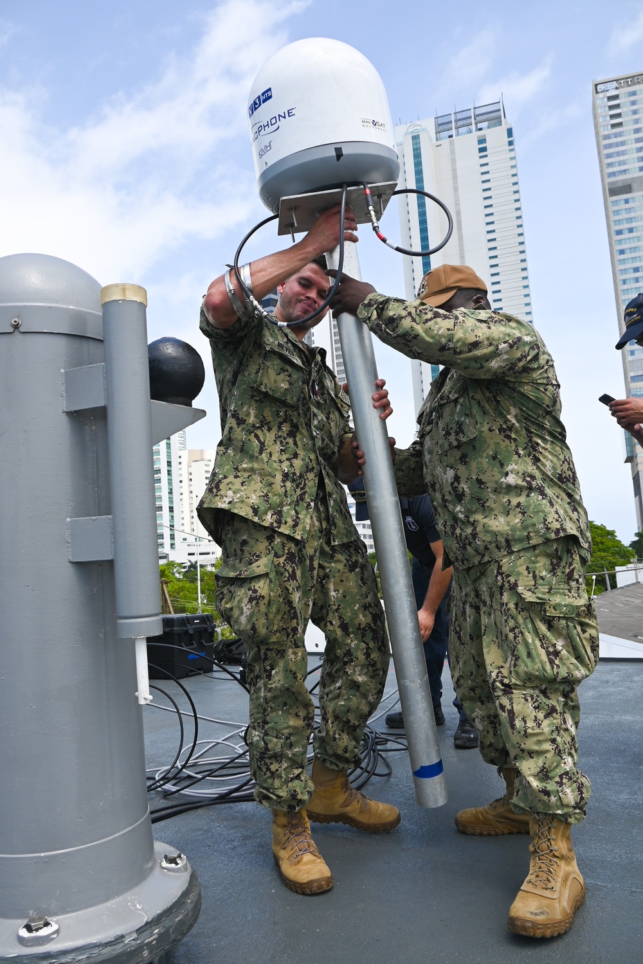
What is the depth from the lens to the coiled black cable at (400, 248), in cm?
245.7
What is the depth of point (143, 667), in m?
1.360
